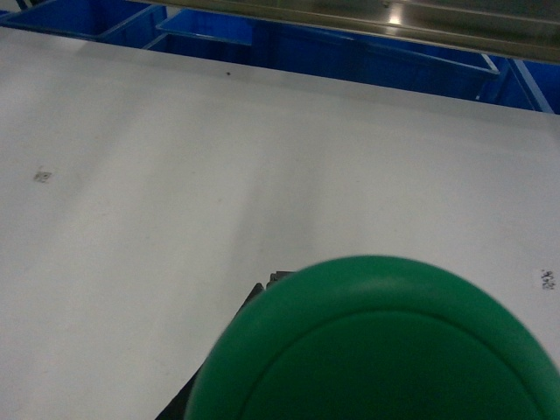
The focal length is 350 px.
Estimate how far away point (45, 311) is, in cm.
25.0
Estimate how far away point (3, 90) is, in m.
0.40
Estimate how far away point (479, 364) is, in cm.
6.0
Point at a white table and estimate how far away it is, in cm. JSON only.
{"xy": [220, 149], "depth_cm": 35.6}
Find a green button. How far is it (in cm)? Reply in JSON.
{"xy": [376, 346], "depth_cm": 6.2}
